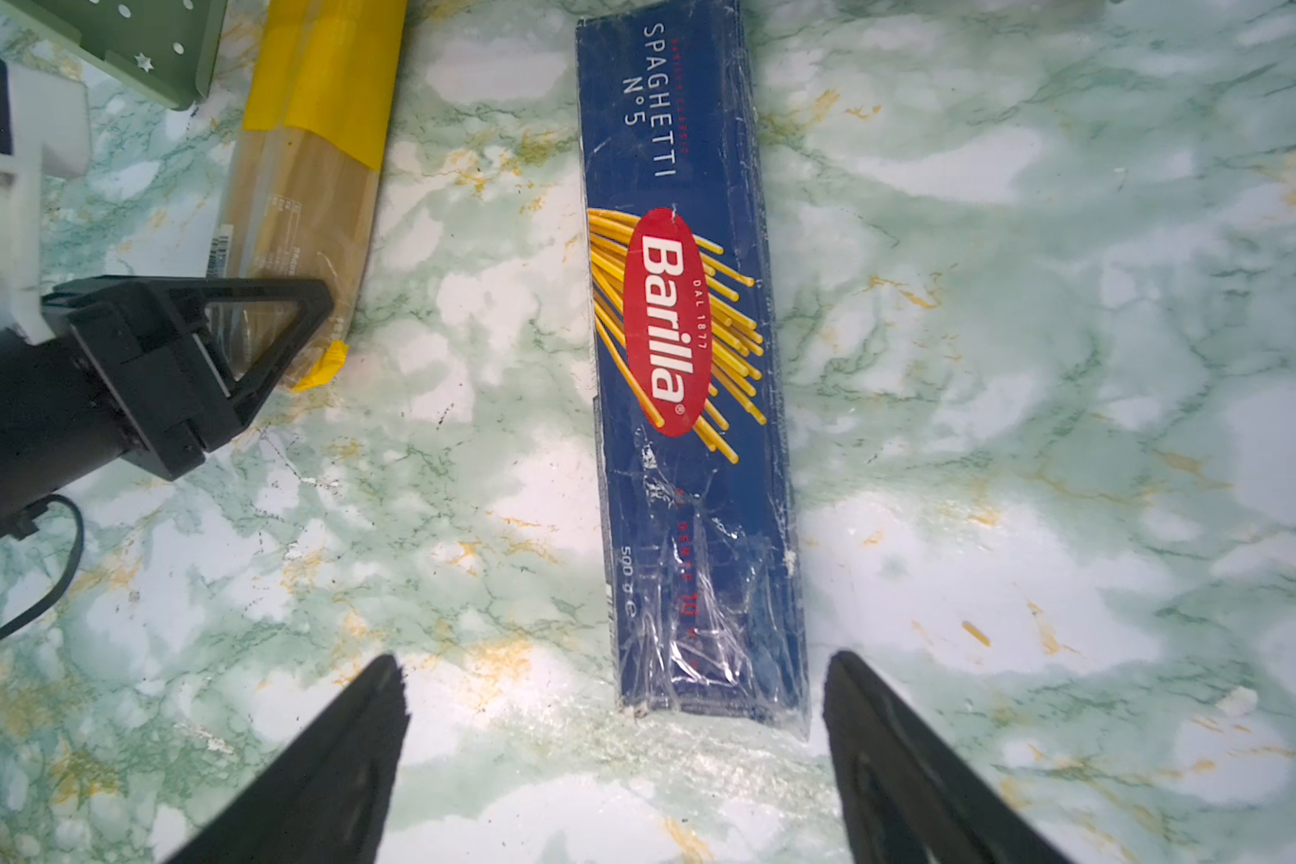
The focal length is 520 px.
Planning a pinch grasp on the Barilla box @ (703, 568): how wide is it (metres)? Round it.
0.07
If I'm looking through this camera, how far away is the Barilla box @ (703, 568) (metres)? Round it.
0.18
